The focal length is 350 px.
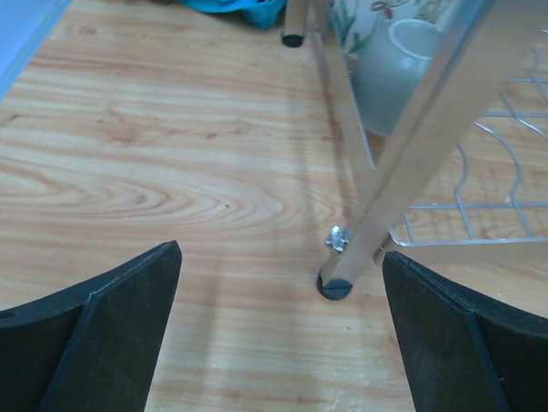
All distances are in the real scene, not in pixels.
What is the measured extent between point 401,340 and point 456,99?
3.27 inches

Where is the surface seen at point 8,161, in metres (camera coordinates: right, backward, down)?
(-0.199, -0.267, -0.033)

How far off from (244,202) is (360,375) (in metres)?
0.138

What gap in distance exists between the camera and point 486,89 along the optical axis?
0.094 m

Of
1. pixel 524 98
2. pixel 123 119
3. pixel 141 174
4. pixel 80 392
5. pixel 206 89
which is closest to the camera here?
pixel 80 392

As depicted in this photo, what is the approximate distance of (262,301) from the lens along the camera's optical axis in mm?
224

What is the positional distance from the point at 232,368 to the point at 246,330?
2.3 centimetres

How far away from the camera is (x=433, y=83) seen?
96 millimetres

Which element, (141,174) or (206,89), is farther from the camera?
(206,89)

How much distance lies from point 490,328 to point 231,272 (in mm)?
178

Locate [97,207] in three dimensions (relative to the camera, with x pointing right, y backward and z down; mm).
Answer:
(-125, -251, 1)

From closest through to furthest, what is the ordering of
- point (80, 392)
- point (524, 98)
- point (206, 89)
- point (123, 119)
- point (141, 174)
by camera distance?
point (80, 392) < point (141, 174) < point (123, 119) < point (206, 89) < point (524, 98)

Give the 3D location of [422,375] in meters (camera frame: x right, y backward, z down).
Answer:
(0.045, -0.105, 0.052)

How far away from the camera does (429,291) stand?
0.333 feet

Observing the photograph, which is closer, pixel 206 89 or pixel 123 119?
pixel 123 119

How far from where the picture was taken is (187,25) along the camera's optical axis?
0.369m

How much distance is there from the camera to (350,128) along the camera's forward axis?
22.5cm

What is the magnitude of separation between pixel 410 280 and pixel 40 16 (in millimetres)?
482

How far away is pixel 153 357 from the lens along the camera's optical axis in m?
0.122

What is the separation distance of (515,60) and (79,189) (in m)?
0.266

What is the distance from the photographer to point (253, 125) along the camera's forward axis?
0.995ft

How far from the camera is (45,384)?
6.8 cm
